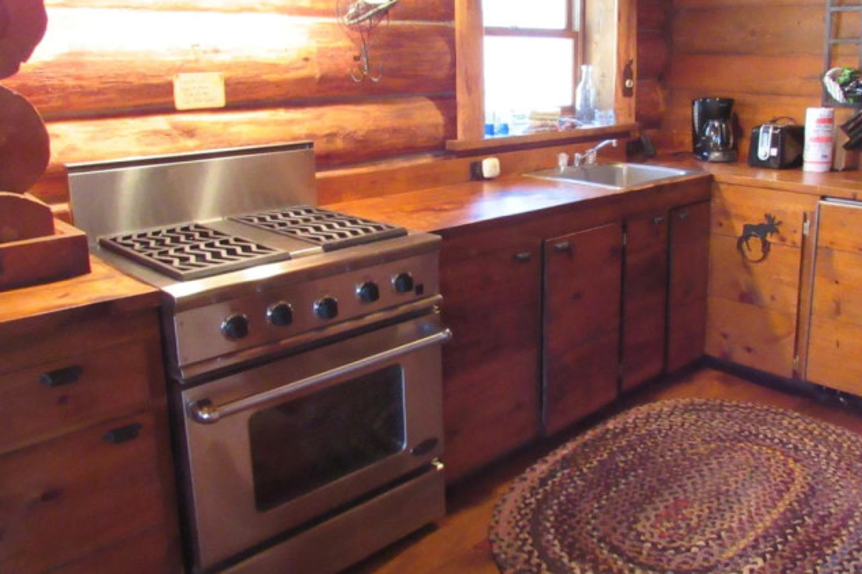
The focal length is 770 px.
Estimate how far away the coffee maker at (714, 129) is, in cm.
350.8
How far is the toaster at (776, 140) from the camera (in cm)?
321.1
